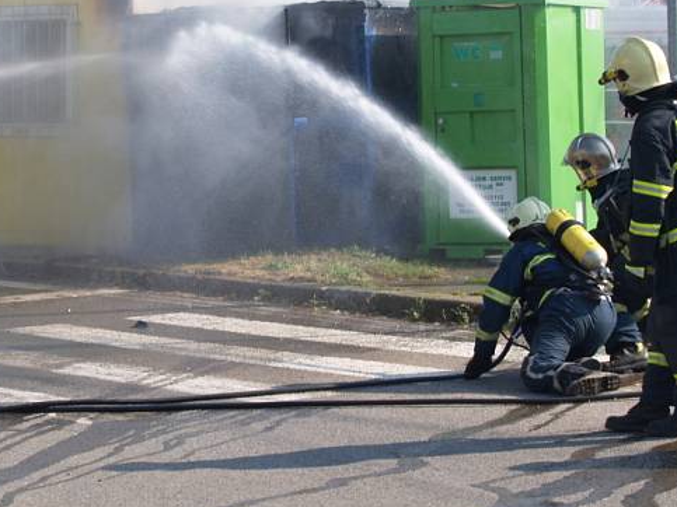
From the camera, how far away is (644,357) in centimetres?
740

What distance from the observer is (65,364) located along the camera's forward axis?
7.93 metres

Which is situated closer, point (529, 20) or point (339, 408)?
point (339, 408)

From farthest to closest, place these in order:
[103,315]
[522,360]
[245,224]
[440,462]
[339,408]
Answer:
[245,224]
[103,315]
[522,360]
[339,408]
[440,462]

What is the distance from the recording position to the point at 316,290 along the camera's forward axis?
412 inches

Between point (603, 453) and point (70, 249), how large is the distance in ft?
27.2

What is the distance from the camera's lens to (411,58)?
1199cm

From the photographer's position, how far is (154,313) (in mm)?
10052

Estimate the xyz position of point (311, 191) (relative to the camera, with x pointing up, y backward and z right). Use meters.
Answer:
(0.54, -12.01, -0.23)

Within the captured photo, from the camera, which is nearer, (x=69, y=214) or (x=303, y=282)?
(x=303, y=282)

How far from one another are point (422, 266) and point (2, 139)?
478 cm

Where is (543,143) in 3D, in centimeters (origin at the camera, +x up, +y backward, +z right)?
(90, -1138, 166)

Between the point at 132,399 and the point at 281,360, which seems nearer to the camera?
the point at 132,399

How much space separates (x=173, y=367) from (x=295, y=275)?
128 inches

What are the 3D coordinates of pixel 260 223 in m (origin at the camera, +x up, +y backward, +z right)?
(0.27, -12.25, -0.69)

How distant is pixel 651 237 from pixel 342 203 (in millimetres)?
6264

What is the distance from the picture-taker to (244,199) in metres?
12.3

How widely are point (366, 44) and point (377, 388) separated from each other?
5.38 meters

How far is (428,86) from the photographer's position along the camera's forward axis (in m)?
11.6

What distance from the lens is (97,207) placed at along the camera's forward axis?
43.4ft

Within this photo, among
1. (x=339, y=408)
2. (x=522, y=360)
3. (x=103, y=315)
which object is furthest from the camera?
(x=103, y=315)

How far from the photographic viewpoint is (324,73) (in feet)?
39.4

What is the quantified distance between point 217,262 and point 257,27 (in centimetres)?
212
